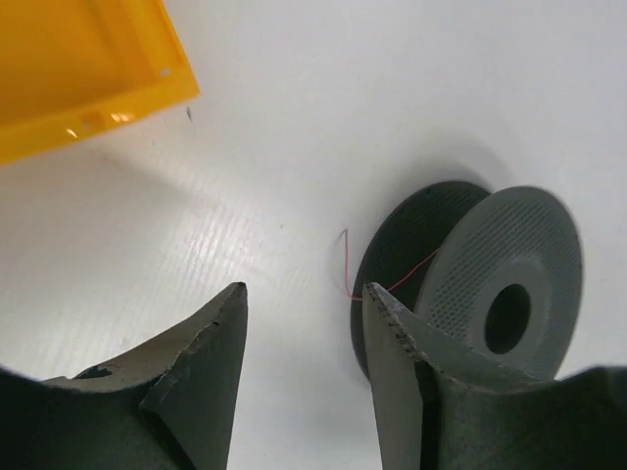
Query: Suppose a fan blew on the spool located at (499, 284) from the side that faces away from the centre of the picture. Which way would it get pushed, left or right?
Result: left
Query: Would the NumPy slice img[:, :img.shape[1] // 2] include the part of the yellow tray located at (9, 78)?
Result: yes
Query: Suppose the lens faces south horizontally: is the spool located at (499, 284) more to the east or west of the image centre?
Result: west
